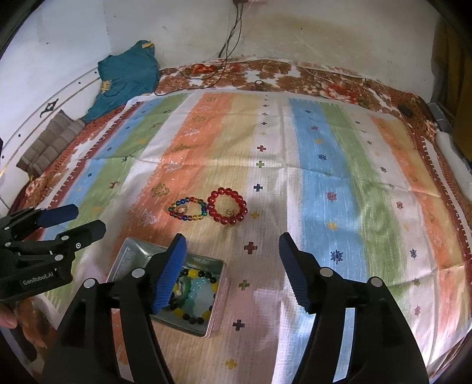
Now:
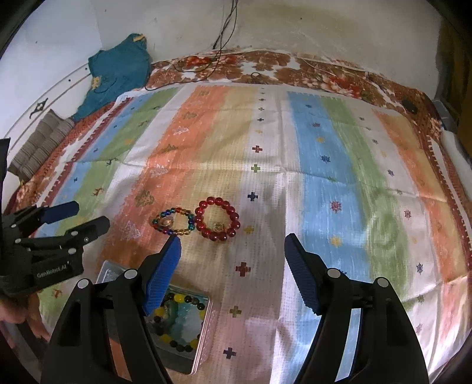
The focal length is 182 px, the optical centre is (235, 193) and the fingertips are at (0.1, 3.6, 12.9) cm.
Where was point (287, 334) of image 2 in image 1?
[291, 305]
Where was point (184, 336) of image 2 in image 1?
[196, 308]
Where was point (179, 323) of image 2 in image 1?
[191, 298]
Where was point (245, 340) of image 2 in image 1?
[254, 310]
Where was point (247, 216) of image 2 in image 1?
[253, 204]
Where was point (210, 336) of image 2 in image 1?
[220, 309]
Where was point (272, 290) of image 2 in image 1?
[277, 265]
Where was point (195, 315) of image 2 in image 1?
[208, 288]
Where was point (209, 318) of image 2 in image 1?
[220, 290]
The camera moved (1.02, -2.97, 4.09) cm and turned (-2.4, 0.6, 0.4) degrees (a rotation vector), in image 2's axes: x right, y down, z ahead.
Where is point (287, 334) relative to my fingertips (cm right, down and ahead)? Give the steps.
In image 1: (291, 305)
Lens distortion: too large to triangulate
Estimated depth ≈ 15.9 cm
Right of the camera ≈ 6.1 cm
Down from the camera ≈ 16.5 cm
From the fingertips = (right, down, depth) − fingertips = (6.1, 16.5, 15.9) − (0.1, 3.6, 12.9) = (6.0, 12.9, 3.0) cm
Is that point where the fingertips would close? no
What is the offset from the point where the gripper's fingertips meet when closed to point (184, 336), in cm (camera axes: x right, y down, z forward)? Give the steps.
In image 1: (196, 308)
Lens distortion: too large to triangulate
Estimated depth ≈ 16.3 cm
Right of the camera ≈ -6.2 cm
Down from the camera ≈ 17.3 cm
From the fingertips = (right, down, depth) − fingertips = (-6.2, 17.3, 16.3) − (0.1, 3.6, 12.9) = (-6.3, 13.7, 3.4) cm
Is that point where the fingertips would close? no
